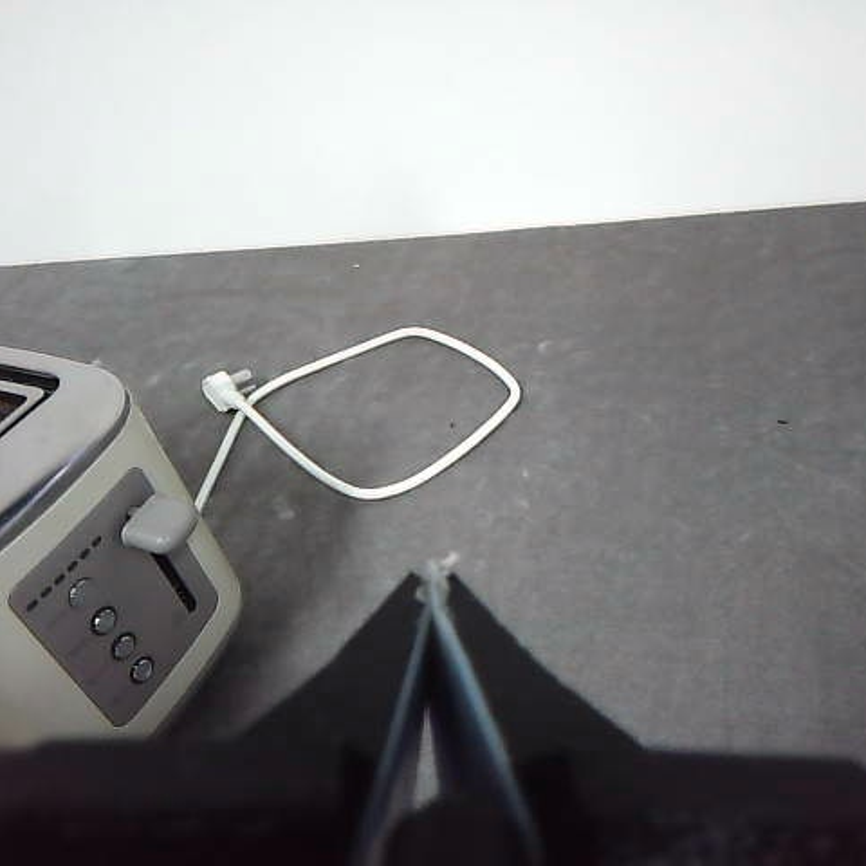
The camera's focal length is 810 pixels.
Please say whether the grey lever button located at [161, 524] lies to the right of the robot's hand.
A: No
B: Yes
A
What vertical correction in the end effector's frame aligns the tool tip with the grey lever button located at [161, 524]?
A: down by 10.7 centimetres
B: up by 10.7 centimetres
A
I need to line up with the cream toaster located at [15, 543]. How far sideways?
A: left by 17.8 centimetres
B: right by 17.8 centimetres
A
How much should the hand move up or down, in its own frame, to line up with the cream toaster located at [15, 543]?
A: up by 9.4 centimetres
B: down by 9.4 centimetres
B
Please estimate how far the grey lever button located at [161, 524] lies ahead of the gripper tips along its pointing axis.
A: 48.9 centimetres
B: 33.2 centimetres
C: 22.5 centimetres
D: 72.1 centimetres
C
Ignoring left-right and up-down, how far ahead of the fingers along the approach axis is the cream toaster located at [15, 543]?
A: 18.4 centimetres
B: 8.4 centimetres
A
